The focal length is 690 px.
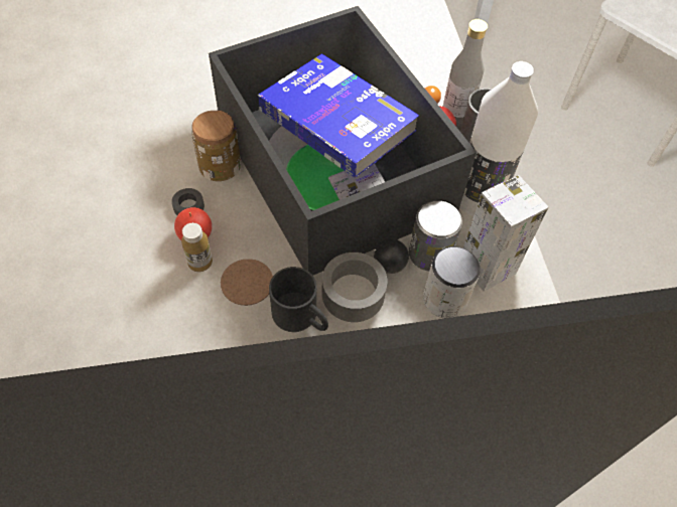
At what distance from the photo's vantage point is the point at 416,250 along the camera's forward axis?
45.33 inches

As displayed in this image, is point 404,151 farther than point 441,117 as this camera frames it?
Yes

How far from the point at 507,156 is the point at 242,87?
1.688ft

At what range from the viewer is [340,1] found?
1558mm

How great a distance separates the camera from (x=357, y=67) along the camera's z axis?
1.38 metres

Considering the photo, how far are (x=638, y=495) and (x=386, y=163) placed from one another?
124.4 cm

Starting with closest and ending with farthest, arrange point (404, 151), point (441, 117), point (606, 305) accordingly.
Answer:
point (606, 305), point (441, 117), point (404, 151)

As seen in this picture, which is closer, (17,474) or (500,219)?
(17,474)

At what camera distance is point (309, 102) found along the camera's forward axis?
3.928ft

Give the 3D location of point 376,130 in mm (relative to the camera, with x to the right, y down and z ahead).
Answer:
(63, -207, 1160)

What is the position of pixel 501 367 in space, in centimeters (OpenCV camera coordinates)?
(14.8, 10.4, 63.3)

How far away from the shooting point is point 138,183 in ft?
4.15

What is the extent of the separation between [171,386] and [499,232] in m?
0.63

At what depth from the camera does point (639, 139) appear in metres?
2.59

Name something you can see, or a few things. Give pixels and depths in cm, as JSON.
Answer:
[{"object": "bottle", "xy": [465, 72], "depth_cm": 123.6}, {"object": "can", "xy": [433, 232], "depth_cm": 109.3}, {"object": "mug", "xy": [295, 294], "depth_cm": 114.6}]

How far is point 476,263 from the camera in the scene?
1.06 metres

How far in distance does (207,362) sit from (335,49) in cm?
93.6

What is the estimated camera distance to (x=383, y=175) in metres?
1.29
